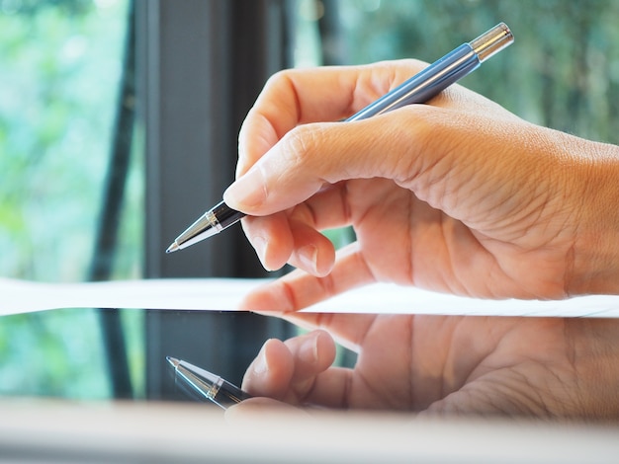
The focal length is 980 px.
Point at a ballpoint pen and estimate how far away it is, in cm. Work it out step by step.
Location: (386, 103)
Opposite edges: (166, 251), (507, 29)
Span in the image = √((507 − 166)² + (251 − 29)²) = 407 px
Physical span ≈ 13.5 cm
Distance from the camera = focal length × physical span / span in the image = 980 × 13.5 / 407 = 32.5 cm
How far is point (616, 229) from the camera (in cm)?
31.4
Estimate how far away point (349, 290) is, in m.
0.384
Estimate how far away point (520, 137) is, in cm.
30.2
